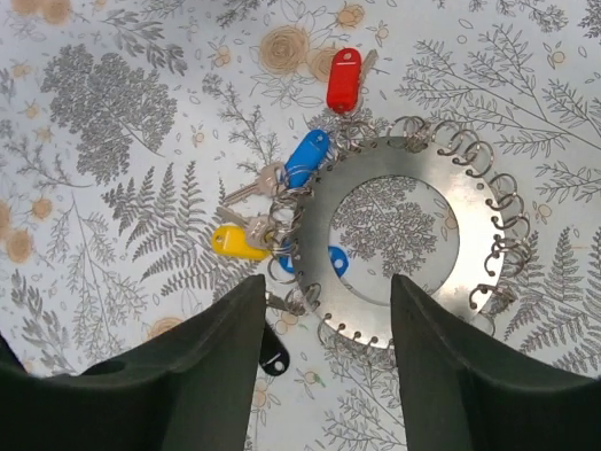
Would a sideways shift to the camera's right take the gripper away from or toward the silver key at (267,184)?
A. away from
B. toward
A
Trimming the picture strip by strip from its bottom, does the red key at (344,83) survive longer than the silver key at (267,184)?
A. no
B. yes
B
